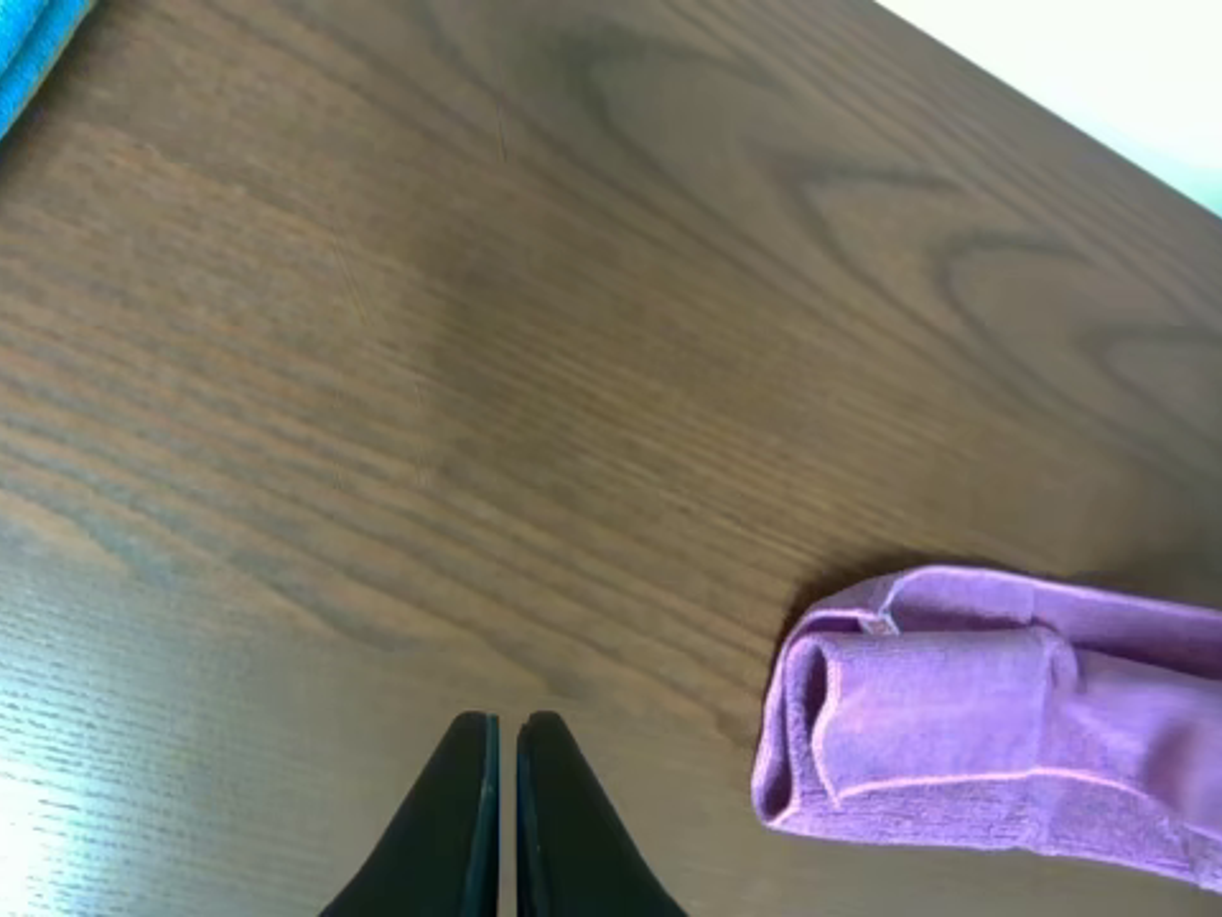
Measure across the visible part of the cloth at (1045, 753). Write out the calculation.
True span: about 12.6 cm
Edge pixels: (1030, 849), (1071, 587)
Span in pixels = sqrt((1071 - 1030)^2 + (849 - 587)^2) = 265 px
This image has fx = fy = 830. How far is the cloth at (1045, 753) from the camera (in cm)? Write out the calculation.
Distance from the camera = focal length * true span / span in pixels = 830 * 12.6 / 265 = 39.5 cm
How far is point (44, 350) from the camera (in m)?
0.28
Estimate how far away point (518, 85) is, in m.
0.33
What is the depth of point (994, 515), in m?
0.41
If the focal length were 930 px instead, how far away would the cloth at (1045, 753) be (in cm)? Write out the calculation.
Distance from the camera = focal length * true span / span in pixels = 930 * 12.6 / 265 = 44.2 cm
